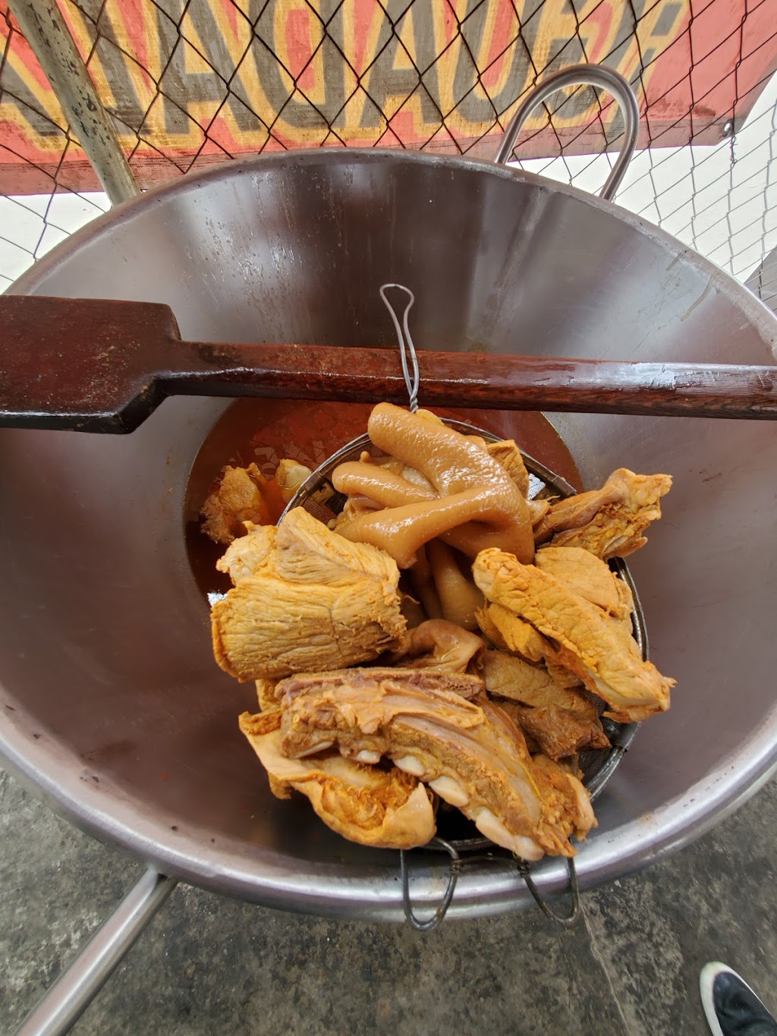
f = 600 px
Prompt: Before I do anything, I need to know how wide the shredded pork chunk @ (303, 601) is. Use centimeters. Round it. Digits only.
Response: 12

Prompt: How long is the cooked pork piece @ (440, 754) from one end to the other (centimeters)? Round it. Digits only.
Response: 20

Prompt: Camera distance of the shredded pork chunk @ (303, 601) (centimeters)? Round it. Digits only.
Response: 37

